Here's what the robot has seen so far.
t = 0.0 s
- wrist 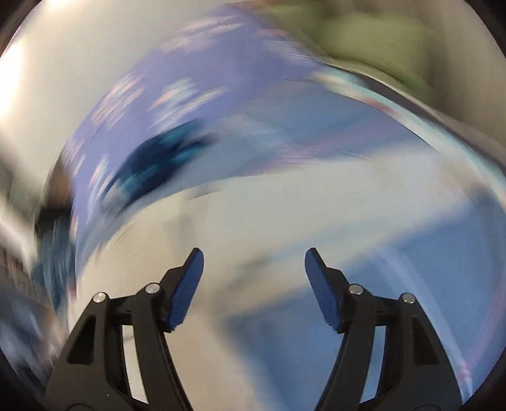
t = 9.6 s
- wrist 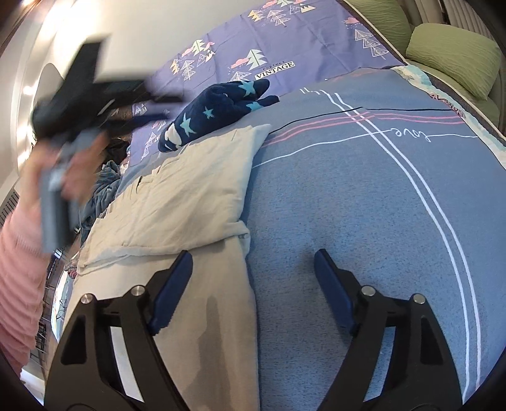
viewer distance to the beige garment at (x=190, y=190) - 23 cm.
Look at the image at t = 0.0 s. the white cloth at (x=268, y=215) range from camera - 20 cm.
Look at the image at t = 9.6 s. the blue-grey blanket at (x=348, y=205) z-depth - 13 cm.
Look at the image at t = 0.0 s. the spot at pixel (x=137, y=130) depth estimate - 72 cm.
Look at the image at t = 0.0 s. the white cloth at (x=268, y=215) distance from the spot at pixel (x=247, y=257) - 5 cm.
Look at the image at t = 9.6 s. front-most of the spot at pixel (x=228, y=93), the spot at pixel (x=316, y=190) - The spot at pixel (x=316, y=190).
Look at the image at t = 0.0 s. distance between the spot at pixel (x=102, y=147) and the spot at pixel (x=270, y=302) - 114 cm.
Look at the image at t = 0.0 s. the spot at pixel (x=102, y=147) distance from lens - 80 cm.
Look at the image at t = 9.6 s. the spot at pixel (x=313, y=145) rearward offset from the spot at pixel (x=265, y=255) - 6 cm.
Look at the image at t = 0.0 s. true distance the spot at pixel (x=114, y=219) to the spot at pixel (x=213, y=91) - 59 cm.
